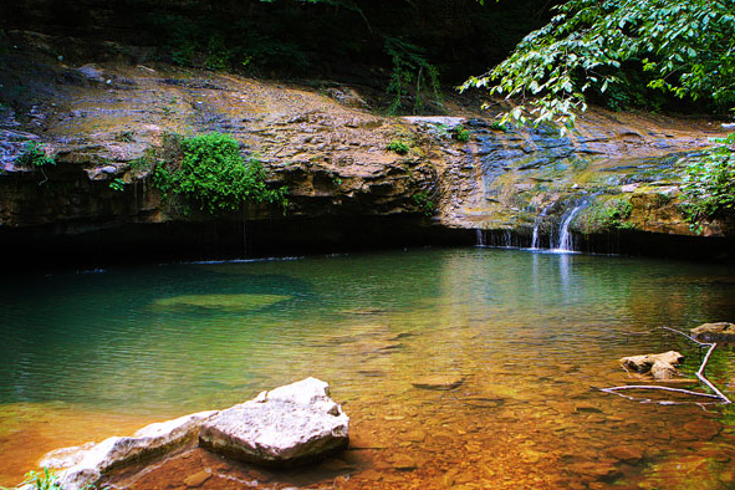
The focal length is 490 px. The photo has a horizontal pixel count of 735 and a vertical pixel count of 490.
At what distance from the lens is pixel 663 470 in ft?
7.52

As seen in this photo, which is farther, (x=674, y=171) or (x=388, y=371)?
(x=674, y=171)

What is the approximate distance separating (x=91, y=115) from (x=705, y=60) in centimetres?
1087

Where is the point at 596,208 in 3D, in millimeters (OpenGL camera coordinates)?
(5183, 831, -11020)

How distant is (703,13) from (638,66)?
20713 mm

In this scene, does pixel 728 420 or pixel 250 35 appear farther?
pixel 250 35

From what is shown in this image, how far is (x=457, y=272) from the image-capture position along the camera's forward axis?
9.07m

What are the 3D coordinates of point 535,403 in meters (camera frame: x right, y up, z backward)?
(1.07, -1.01, -3.11)

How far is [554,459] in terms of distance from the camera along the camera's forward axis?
7.98 ft

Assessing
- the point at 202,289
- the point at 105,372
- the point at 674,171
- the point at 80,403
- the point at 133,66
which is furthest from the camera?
the point at 133,66

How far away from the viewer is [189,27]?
15.0 m

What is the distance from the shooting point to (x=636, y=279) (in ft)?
25.7

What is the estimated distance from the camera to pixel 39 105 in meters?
10.0

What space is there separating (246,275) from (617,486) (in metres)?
7.86

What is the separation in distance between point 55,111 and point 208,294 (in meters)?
5.93

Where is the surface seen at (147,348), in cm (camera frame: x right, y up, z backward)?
(-212, -100, -469)

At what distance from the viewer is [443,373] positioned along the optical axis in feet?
12.3

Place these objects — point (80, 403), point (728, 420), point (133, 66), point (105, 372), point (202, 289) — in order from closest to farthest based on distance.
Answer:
1. point (728, 420)
2. point (80, 403)
3. point (105, 372)
4. point (202, 289)
5. point (133, 66)

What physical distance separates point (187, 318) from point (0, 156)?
542cm

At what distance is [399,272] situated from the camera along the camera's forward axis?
9.26m

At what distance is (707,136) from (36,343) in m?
18.2

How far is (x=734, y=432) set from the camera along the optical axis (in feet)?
8.49

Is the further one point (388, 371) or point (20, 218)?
point (20, 218)
